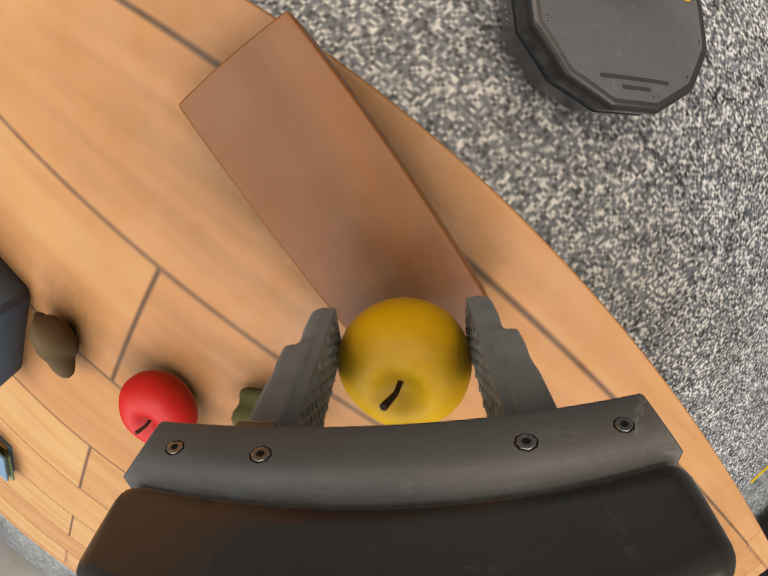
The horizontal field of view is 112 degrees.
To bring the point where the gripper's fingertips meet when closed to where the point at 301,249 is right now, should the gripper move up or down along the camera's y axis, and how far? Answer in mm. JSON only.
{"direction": "up", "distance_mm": 33}

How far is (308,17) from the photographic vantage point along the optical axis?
875mm

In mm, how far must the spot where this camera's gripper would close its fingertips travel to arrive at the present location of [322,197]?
68

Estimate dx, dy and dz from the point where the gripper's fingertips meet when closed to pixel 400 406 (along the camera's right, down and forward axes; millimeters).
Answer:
(-1, 31, -17)

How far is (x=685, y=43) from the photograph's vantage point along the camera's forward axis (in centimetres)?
61.4

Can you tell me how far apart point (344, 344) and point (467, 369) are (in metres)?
0.047

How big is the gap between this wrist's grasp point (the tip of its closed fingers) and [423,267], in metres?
0.036

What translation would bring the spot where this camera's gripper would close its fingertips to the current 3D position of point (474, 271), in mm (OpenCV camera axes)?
(45, -24, 60)

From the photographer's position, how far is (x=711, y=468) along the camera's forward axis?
0.300 m

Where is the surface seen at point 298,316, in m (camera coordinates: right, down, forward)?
(-0.053, 0.018, 0.239)

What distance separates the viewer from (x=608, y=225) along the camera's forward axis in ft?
3.493

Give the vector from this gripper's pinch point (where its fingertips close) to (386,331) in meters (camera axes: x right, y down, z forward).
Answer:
(-0.007, 0.000, -0.028)

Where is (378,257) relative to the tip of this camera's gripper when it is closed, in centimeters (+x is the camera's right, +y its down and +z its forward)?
(-1.0, -2.9, 2.3)

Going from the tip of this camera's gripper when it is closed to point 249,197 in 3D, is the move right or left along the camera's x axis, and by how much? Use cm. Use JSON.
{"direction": "left", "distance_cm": 7.1}

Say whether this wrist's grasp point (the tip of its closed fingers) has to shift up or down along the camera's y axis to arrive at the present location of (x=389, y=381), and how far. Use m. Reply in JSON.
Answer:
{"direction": "down", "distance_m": 0.020}

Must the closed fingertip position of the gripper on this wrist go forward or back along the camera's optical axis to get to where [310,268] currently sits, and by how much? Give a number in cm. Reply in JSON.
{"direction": "forward", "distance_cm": 2.6}

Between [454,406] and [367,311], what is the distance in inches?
1.94

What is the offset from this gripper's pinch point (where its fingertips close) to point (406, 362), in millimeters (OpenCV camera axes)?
(0, 11, -31)

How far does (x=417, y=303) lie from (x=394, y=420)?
0.047 metres

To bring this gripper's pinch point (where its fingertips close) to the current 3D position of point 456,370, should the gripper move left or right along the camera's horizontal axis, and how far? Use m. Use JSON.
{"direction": "right", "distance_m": 0.018}
